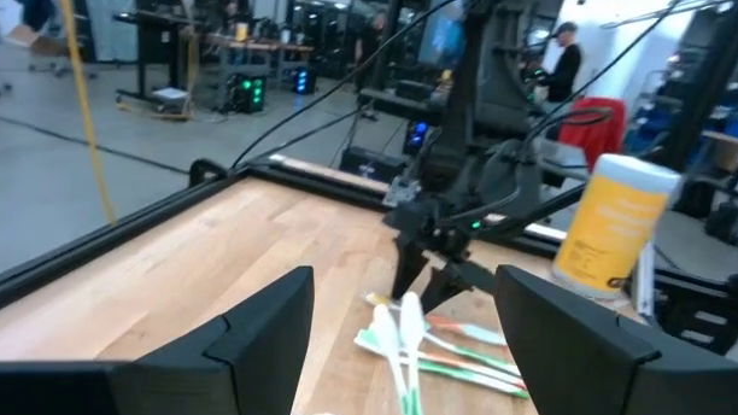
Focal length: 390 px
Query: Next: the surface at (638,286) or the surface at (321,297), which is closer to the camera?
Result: the surface at (321,297)
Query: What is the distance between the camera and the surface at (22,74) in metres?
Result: 4.343 m
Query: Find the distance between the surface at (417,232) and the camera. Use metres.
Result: 0.428 m
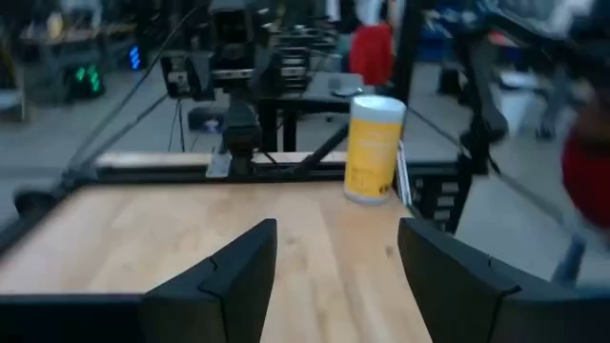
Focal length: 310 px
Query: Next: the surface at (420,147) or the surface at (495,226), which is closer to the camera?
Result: the surface at (495,226)
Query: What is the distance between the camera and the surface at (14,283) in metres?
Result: 0.450 m
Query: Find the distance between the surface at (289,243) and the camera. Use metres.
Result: 0.552 m
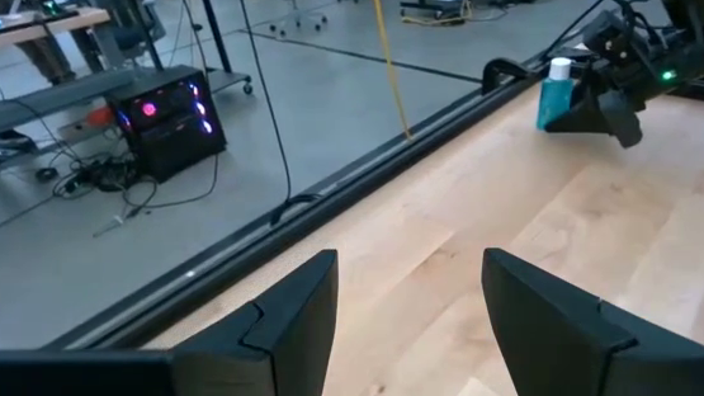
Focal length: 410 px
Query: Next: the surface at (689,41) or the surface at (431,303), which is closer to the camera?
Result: the surface at (431,303)
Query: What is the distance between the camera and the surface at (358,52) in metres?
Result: 3.808 m
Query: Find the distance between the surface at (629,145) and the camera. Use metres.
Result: 0.408 m
